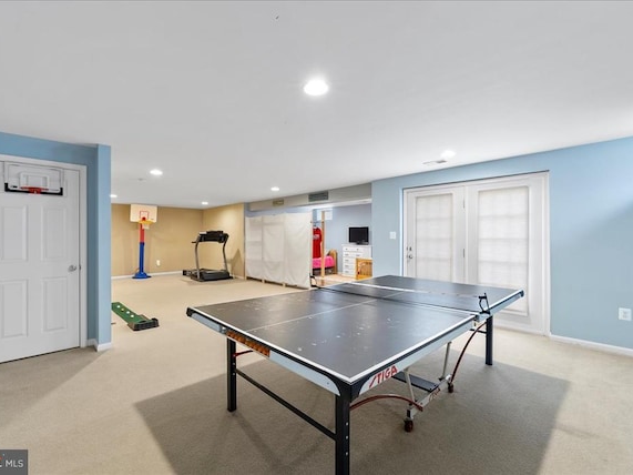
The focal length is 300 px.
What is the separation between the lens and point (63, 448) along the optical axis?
177 cm

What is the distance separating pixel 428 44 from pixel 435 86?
1.71 feet

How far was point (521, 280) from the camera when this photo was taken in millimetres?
4132

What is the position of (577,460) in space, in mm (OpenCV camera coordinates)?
(1497, 1281, 1791)

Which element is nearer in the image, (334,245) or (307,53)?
(307,53)

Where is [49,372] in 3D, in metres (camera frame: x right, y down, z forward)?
(-2.53, 1.28, 2.76)

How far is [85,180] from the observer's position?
3.39 metres

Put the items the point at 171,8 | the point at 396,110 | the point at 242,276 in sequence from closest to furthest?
1. the point at 171,8
2. the point at 396,110
3. the point at 242,276

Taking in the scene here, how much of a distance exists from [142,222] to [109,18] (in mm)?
8512

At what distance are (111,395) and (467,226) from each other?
4.69 metres

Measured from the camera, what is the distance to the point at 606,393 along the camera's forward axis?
99.9 inches

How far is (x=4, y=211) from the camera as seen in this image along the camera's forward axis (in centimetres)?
296

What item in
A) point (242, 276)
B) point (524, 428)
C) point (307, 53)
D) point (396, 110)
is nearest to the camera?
point (307, 53)

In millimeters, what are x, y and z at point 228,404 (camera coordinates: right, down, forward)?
(-648, 1227, 2190)

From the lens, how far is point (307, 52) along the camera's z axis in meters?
1.69

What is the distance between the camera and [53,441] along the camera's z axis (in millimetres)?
1830

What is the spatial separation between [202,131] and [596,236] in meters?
4.45

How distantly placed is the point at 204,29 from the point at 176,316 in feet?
14.2

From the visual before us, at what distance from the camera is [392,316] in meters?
1.99

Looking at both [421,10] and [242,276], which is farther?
[242,276]

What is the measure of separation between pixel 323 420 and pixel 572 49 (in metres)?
2.73

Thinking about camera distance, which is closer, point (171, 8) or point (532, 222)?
point (171, 8)

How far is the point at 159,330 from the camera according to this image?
408 centimetres
